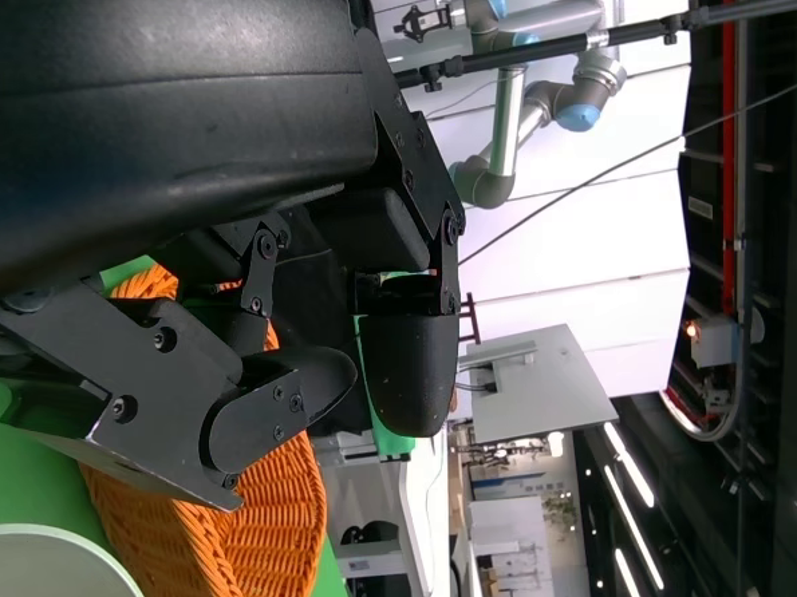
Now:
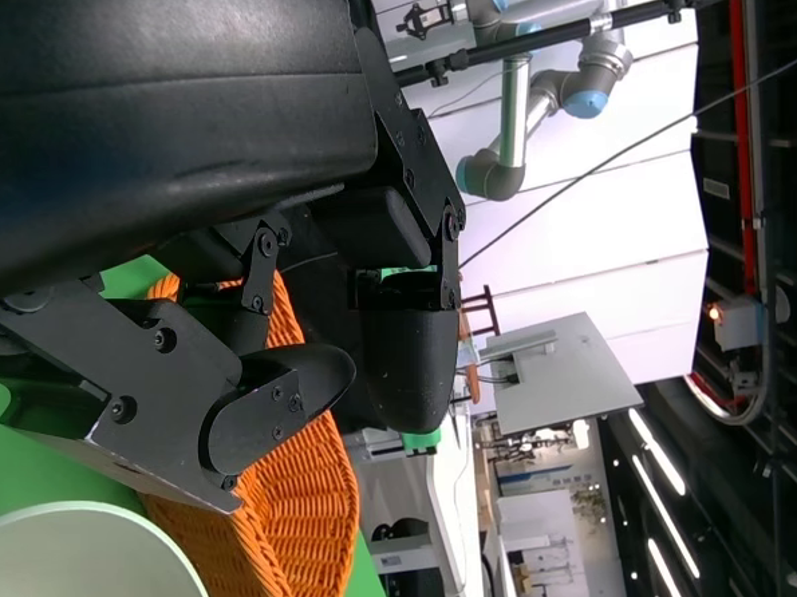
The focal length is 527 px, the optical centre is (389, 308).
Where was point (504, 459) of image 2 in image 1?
[478, 464]
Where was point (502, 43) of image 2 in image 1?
[499, 52]
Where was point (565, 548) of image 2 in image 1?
[534, 554]
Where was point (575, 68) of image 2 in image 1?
[569, 81]
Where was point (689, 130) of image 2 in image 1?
[677, 149]
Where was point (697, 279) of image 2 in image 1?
[677, 296]
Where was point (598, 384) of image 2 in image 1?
[574, 397]
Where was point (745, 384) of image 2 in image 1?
[717, 402]
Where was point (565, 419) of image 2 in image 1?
[543, 430]
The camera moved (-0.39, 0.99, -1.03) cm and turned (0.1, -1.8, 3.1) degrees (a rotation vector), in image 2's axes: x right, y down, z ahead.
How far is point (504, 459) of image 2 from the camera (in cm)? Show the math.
In image 1: (478, 464)
Lens distortion: small
Corrected for the turn = (478, 464) rotated by (-0.1, 1.8, -3.1) degrees = (504, 460)
Shift in y = 460 - 459 = 1 px, too small to triangulate
Estimated depth ≈ 545.2 cm
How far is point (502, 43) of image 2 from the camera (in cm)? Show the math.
In image 1: (499, 52)
Lens distortion: small
Corrected for the turn = (499, 52) rotated by (-0.1, 1.8, -3.1) degrees = (502, 45)
Shift in y = 45 - 43 = 2 px, too small to triangulate
Estimated depth ≈ 74.3 cm
